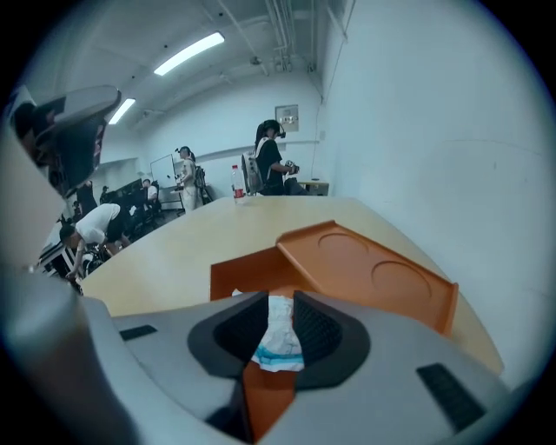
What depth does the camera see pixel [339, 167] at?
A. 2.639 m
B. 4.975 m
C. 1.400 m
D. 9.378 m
C
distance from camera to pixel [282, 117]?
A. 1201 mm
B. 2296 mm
B
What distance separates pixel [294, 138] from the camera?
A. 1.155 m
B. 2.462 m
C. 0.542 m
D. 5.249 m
B
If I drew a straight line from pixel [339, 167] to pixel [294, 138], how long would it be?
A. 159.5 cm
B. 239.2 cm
A
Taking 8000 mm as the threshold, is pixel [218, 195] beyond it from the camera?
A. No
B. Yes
A
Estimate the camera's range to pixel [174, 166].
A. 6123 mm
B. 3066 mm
B
